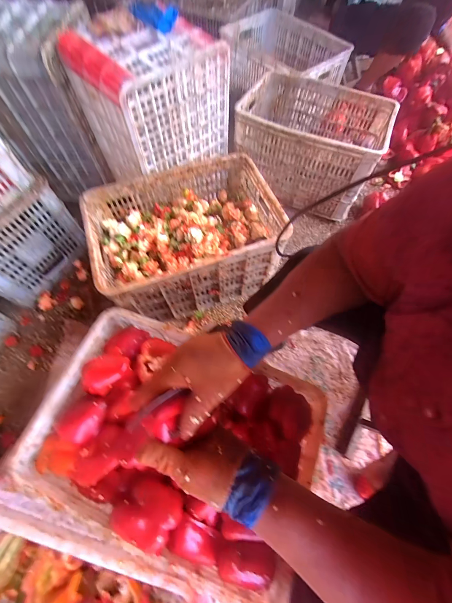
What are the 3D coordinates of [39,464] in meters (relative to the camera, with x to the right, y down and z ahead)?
(-0.364, 0.318, 0.494)

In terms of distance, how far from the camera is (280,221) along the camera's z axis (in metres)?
0.71

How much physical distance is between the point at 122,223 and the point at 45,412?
1.715 ft

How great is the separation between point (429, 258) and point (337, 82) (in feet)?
4.86

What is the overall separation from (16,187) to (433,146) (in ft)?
5.24

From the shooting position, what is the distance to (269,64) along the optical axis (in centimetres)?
105.2

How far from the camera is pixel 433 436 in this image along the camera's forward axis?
230 mm

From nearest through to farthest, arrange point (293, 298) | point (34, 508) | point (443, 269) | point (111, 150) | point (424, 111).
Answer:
1. point (443, 269)
2. point (293, 298)
3. point (34, 508)
4. point (111, 150)
5. point (424, 111)

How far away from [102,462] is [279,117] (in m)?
1.37

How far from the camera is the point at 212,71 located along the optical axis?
0.68 meters

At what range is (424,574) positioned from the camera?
0.23 metres

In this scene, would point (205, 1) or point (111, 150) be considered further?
point (205, 1)

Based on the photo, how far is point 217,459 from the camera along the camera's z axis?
0.29 meters

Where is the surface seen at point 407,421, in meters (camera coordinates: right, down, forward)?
(0.189, 0.125, 0.265)

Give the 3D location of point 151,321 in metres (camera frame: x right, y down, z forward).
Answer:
(-0.165, 0.044, 0.560)

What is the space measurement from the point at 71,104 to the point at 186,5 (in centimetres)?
105.2

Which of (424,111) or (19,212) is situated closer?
(19,212)

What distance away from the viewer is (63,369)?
30.96 inches

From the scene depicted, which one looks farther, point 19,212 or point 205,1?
point 205,1

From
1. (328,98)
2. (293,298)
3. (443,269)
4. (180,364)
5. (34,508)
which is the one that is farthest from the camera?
(328,98)

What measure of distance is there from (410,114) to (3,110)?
160.9 centimetres

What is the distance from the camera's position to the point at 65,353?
0.81m

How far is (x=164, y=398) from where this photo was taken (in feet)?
0.95
